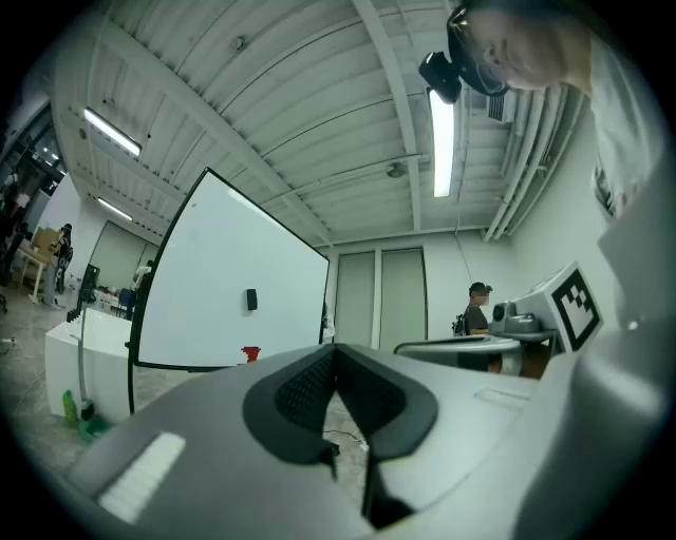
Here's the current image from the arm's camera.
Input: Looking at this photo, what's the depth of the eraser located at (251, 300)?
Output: About 66.9cm
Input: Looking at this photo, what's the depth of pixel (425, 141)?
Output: About 116.2cm
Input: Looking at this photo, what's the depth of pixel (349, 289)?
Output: About 260.6cm
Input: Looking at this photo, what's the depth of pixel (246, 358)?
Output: About 62.8cm
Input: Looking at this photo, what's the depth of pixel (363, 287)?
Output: About 251.4cm
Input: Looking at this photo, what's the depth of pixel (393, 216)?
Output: About 222.5cm
